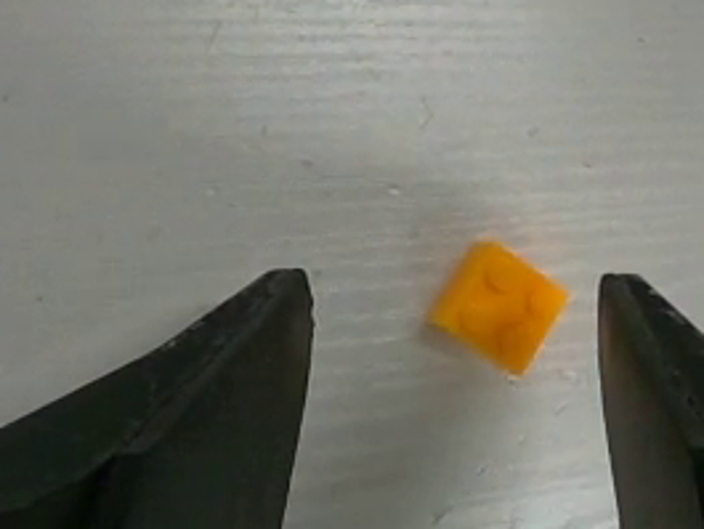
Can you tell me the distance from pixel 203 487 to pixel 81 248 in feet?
0.222

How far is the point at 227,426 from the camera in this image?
11.1 cm

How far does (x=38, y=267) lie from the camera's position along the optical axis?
16.0 centimetres

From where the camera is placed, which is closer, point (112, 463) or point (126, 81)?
point (112, 463)

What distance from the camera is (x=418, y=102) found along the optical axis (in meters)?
0.170

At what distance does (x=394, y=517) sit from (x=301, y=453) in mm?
19

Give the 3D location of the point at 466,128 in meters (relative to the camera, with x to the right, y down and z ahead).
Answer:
(0.019, -0.023, 0.172)

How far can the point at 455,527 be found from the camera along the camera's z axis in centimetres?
17.3

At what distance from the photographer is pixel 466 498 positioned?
173 millimetres

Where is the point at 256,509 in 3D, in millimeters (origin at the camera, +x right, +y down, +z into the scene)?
(-10, 27, 123)

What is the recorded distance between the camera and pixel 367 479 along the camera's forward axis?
0.556 feet

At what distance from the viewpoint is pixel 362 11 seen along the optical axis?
0.168 m

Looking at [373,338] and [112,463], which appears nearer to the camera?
[112,463]

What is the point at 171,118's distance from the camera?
0.534 ft

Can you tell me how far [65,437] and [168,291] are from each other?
7.1cm

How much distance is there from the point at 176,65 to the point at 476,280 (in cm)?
5.7

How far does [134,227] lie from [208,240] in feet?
0.036

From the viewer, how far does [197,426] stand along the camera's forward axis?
10.0 cm

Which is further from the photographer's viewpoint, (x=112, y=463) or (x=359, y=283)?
(x=359, y=283)

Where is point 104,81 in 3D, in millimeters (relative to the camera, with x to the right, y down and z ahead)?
(-37, -28, 161)

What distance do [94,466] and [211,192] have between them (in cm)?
8.4
